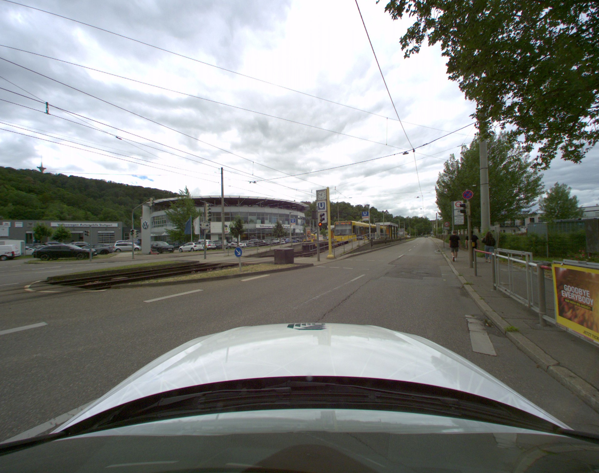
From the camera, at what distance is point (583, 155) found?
11.3 metres

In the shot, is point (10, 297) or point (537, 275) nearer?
point (537, 275)

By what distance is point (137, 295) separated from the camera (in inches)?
236

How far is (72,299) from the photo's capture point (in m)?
5.70

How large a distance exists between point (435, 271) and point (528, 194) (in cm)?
2294

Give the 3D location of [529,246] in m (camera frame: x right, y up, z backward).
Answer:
(13.82, -0.59, -13.78)

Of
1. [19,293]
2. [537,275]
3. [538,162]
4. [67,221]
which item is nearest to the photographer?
[537,275]

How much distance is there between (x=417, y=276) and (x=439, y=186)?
2388 centimetres

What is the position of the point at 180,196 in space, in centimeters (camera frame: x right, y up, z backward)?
(-2703, 881, -5291)

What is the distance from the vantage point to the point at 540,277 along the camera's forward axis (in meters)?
3.64

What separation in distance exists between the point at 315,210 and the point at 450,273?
792cm

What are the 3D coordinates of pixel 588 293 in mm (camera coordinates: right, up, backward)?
(3447, -670, -2720)

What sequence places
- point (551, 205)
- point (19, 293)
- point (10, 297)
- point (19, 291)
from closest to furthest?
point (10, 297) < point (19, 293) < point (19, 291) < point (551, 205)

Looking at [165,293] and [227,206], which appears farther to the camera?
[227,206]

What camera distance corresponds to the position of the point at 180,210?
51.5 metres

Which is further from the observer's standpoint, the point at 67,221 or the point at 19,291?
the point at 67,221

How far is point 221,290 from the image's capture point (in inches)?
254

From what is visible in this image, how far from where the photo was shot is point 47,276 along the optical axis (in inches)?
414

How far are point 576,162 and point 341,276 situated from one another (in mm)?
13836

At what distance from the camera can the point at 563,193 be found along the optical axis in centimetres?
4086

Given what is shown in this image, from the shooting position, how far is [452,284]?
708cm

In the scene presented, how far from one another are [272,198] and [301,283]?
59.2m

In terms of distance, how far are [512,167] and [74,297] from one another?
103ft
